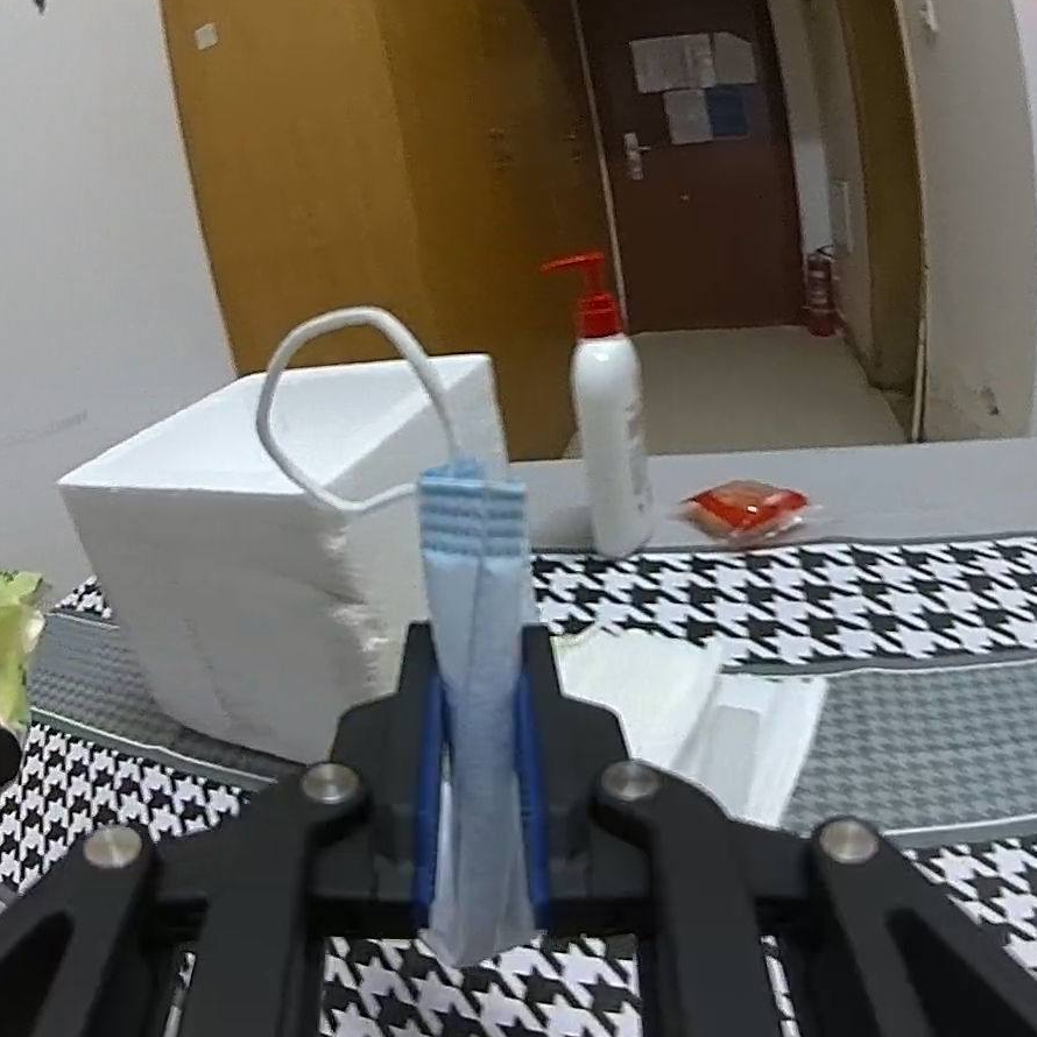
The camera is 25.4 cm above the table.
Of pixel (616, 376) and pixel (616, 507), pixel (616, 376) is higher.
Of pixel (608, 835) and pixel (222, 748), pixel (222, 748) is lower.
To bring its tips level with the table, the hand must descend 17.3 cm.
